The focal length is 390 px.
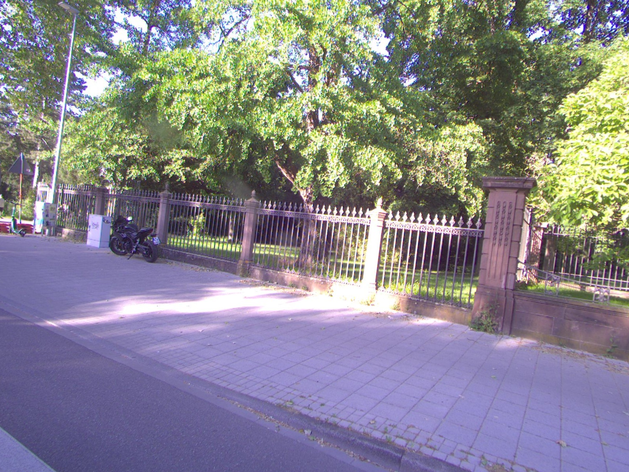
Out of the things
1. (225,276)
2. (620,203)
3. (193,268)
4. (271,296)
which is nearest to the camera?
(620,203)

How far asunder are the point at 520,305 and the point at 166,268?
28.3ft

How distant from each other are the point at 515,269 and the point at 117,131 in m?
16.7

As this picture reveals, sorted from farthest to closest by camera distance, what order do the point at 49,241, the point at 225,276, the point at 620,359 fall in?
1. the point at 49,241
2. the point at 225,276
3. the point at 620,359

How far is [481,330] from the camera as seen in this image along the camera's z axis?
6868 millimetres

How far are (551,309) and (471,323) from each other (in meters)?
1.35

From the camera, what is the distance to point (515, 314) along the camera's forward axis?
264 inches

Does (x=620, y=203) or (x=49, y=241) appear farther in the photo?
(x=49, y=241)

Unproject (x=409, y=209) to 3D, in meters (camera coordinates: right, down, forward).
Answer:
(5.88, -1.57, 23.71)

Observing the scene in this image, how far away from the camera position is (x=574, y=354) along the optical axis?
586cm

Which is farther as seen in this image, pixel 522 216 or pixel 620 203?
pixel 522 216

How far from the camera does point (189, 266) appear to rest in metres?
11.4

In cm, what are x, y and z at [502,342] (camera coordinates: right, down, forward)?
(310, 169, 623)

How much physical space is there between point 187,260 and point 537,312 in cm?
923

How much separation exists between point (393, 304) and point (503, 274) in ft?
7.33

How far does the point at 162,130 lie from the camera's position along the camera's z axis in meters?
12.0

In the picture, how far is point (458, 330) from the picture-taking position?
6.73 m

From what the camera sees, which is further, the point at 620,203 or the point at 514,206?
the point at 514,206

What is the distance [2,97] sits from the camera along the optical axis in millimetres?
18392

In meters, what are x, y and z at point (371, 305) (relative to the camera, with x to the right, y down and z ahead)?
(1.22, 1.43, 8.19)

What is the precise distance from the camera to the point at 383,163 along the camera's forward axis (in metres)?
8.85

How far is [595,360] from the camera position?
569cm

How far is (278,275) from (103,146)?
12.1 metres
